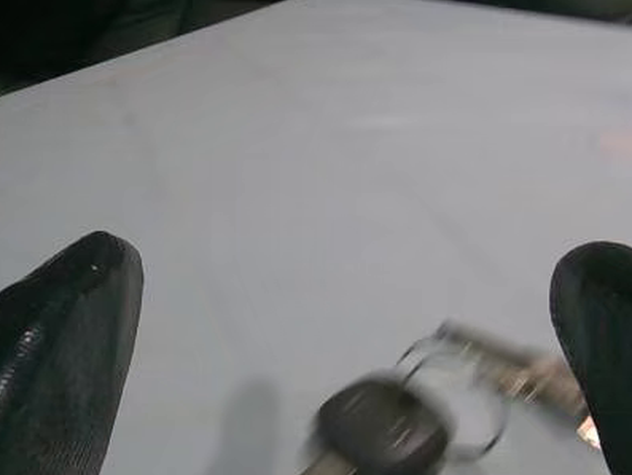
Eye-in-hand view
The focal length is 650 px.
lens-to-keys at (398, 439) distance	17.4 centimetres
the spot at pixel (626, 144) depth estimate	40.5 centimetres
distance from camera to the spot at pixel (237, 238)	27.9 centimetres
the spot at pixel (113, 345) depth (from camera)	8.8 centimetres
